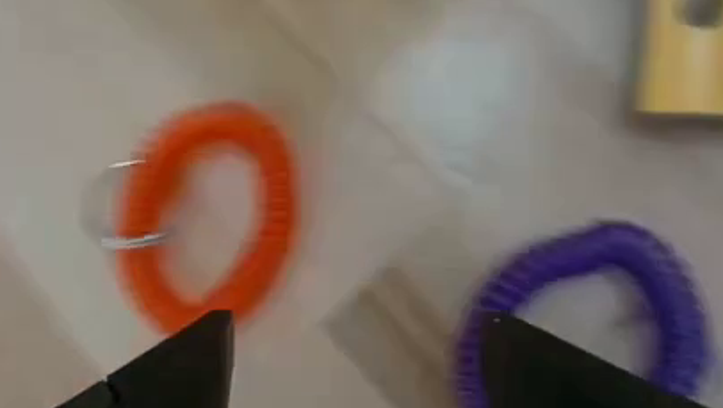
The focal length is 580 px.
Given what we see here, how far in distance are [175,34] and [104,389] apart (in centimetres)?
10.4

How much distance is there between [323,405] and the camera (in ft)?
0.440

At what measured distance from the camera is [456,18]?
0.141 m

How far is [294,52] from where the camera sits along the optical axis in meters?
0.144

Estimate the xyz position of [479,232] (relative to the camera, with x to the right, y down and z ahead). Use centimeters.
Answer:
(2.7, 0.7, 13.6)

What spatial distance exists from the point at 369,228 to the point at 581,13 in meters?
0.069

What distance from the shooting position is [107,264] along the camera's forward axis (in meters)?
0.142

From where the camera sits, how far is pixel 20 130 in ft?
0.484

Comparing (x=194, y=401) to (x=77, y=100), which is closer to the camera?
(x=194, y=401)

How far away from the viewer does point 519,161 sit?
0.137 metres

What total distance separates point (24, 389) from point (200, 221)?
6.5 cm

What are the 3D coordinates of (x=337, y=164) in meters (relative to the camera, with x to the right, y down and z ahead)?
(-0.006, -0.009, 0.140)

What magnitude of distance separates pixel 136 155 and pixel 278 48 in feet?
0.148

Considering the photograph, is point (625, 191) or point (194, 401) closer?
point (194, 401)

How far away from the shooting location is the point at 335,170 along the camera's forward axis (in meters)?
0.140

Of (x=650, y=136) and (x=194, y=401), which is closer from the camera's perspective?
(x=194, y=401)

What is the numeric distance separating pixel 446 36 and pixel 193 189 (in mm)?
71

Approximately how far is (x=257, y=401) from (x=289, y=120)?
0.225 feet

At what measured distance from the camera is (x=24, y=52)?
0.491ft

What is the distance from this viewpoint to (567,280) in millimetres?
133

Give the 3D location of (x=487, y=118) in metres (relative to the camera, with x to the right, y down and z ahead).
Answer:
(0.028, -0.020, 0.138)
